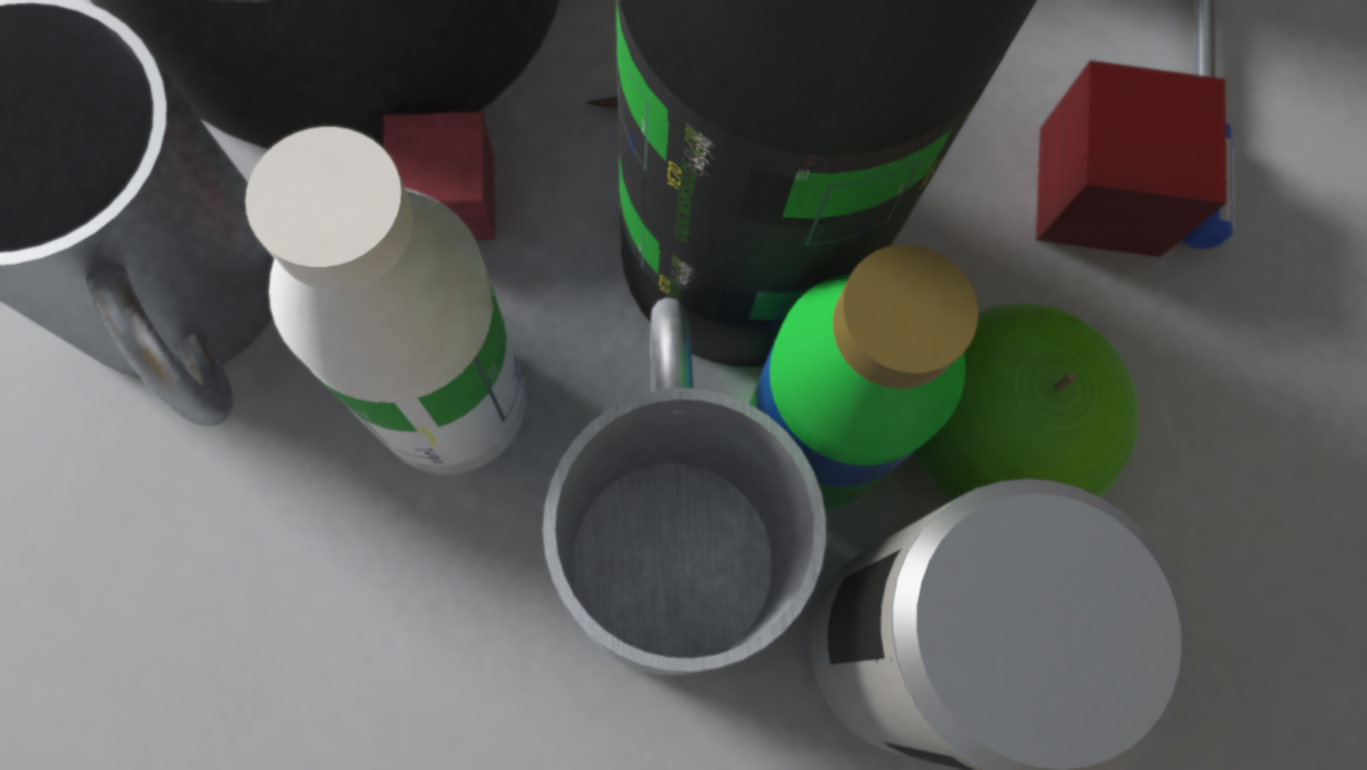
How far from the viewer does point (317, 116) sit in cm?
35.9

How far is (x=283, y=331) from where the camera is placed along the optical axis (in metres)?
0.253

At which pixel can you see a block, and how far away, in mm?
[1132, 159], 352 mm

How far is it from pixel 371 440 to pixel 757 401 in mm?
133

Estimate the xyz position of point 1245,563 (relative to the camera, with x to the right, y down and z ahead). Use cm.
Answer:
(18.8, 6.0, 36.5)

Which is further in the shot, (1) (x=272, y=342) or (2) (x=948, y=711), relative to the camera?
(1) (x=272, y=342)

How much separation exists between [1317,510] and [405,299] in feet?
1.028

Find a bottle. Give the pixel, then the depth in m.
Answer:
(870, 366), 0.241 m

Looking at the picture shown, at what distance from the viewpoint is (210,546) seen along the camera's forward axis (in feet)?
1.147

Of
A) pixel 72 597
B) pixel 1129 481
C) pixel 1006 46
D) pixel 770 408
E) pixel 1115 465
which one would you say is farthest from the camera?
pixel 1129 481

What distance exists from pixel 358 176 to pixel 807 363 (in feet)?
0.370

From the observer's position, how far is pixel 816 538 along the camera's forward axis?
27.2 cm

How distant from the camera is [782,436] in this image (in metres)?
0.278

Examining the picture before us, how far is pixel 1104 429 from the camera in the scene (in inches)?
12.29

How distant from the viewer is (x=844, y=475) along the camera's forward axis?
0.983ft

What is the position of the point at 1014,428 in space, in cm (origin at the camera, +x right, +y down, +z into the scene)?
(9.4, 1.2, 31.0)

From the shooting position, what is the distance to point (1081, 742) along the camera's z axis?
0.749 ft

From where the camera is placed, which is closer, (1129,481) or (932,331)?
(932,331)

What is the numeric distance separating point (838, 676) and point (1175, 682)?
97mm
